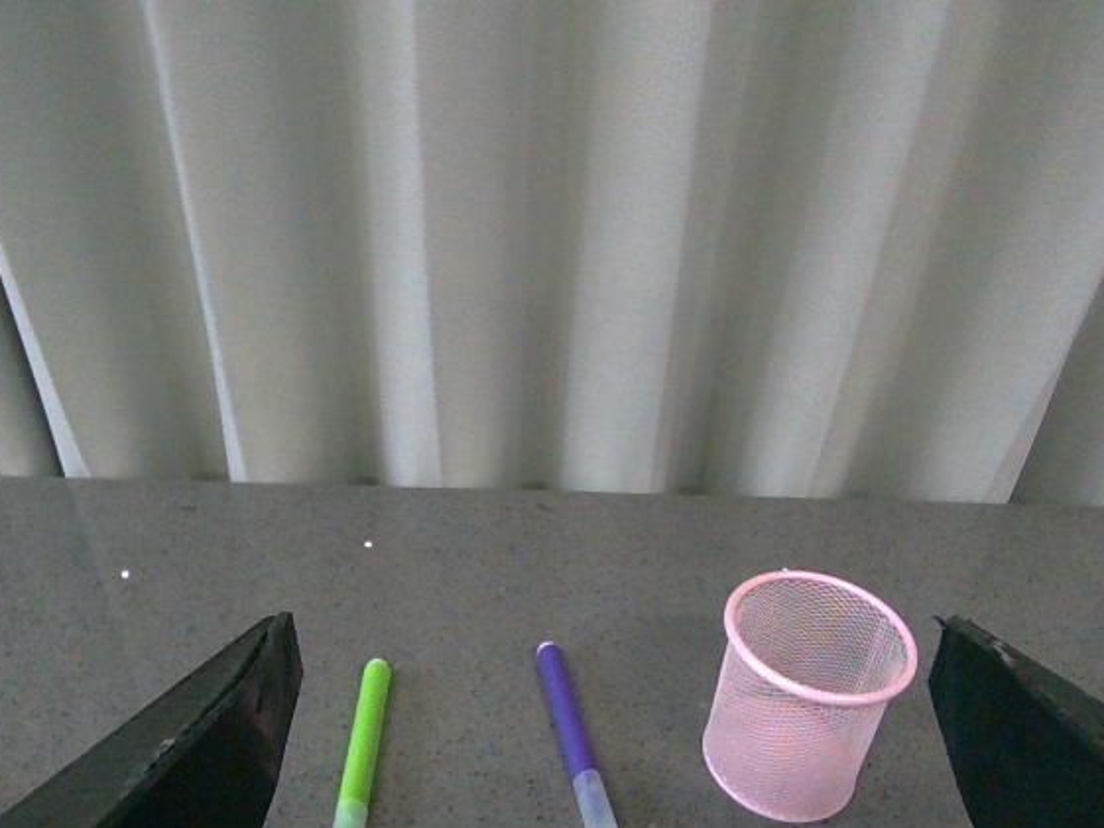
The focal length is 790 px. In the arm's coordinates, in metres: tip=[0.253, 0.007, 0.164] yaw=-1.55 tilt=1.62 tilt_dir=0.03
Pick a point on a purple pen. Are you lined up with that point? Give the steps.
Purple pen: pixel (575, 740)
Where the gripper would land if lowered vertically: below the image
Offset right in the image: about 0.018 m
Offset up in the image: about 0.231 m
Image right, in the arm's axes = (cos(yaw), sin(yaw)) = (cos(-1.55), sin(-1.55)) = (0.021, -1.000)
Image up, in the arm's axes = (-sin(yaw), cos(yaw)) = (1.000, 0.021)
Move = offset right * image right + offset up * image up = 0.018 * (0.021, -1.000) + 0.231 * (1.000, 0.021) = (0.231, -0.013) m
Target = tip + move = (0.253, 0.007) + (0.231, -0.013) = (0.484, -0.006) m
Length of the move = sqrt(0.231^2 + (-0.013)^2) = 0.231 m
Lined up (within 0.02 m)? 0.231 >= 0.02, so no
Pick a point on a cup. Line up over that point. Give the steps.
Cup: pixel (805, 693)
Where the gripper would land if lowered vertically: below the image
Offset right in the image: about 0.113 m
Offset up in the image: about 0.183 m
Image right, in the arm's axes = (cos(yaw), sin(yaw)) = (cos(-1.55), sin(-1.55)) = (0.021, -1.000)
Image up, in the arm's axes = (-sin(yaw), cos(yaw)) = (1.000, 0.021)
Move = offset right * image right + offset up * image up = 0.113 * (0.021, -1.000) + 0.183 * (1.000, 0.021) = (0.185, -0.109) m
Target = tip + move = (0.253, 0.007) + (0.185, -0.109) = (0.438, -0.102) m
Length of the move = sqrt(0.185^2 + (-0.109)^2) = 0.215 m
Lined up before moving (within 0.02 m)? 0.215 >= 0.02, so no
